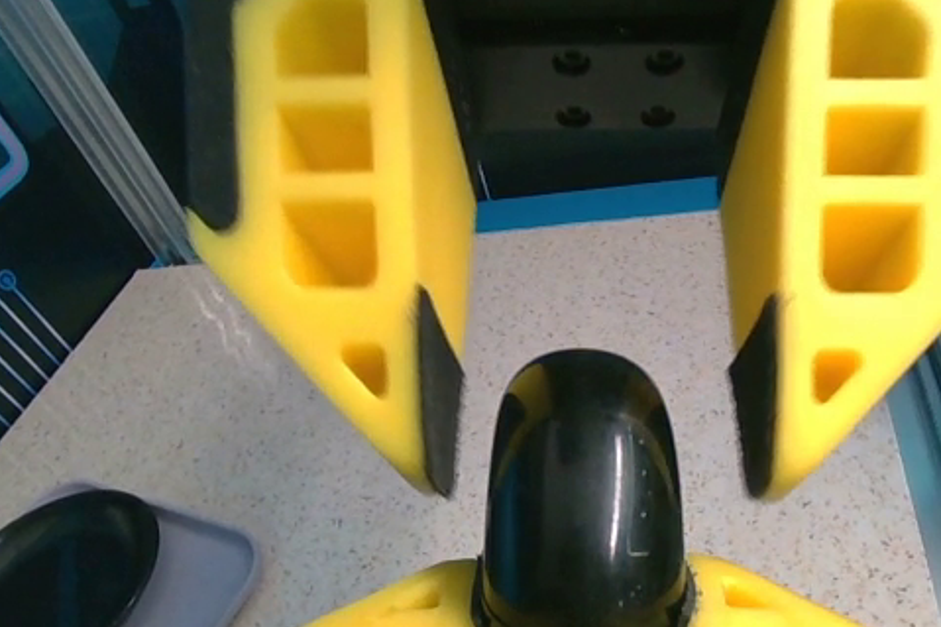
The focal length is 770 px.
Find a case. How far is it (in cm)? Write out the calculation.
Pixel: (582, 590)
Edges: (480, 581), (684, 562)
Size in pixels = sqrt((684 - 480)**2 + (581 - 562)**2) = 205 px
Real size ~ 1.9 cm
Distance from the camera = focal length * real size / size in pixels = 770 * 1.9 / 205 = 7.1 cm
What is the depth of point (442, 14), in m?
0.108
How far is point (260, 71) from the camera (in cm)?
8.4
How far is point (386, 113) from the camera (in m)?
0.083
